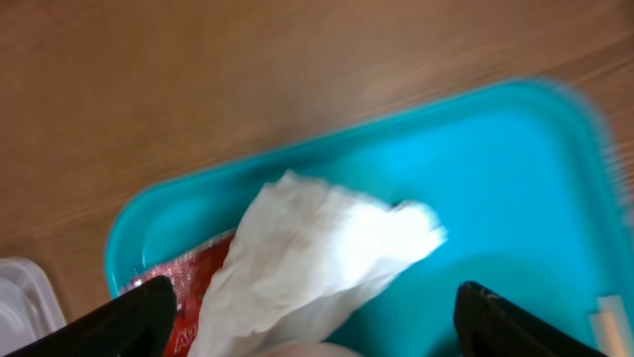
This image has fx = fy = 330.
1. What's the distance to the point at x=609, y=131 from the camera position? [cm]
20.5 centimeters.
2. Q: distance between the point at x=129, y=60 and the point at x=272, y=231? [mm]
157 millimeters.
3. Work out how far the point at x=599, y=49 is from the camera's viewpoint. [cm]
20.7 centimeters.
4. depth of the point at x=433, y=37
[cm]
21.1 centimeters.
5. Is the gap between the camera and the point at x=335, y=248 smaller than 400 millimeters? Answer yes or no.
Yes.
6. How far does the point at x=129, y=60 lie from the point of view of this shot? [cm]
21.9 centimeters.
